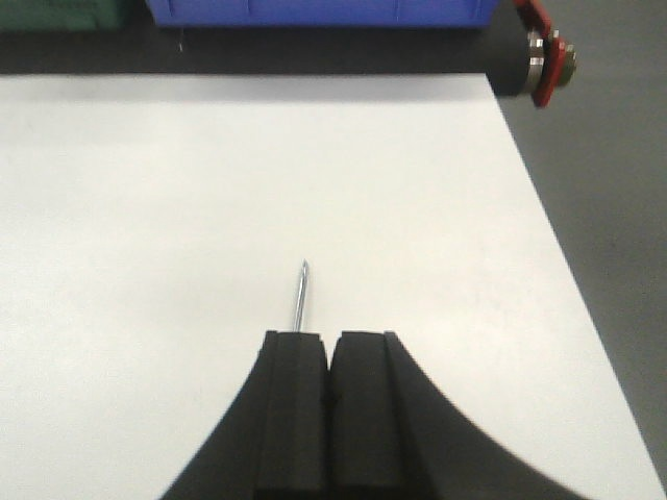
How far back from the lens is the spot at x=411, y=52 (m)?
0.672 metres
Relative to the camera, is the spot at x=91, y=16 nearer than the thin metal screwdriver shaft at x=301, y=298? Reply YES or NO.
NO
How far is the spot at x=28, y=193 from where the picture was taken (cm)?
52.0 centimetres
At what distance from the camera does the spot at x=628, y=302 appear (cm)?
132.7 centimetres
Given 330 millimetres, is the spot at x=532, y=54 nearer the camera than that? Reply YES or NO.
NO
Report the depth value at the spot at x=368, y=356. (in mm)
102 millimetres
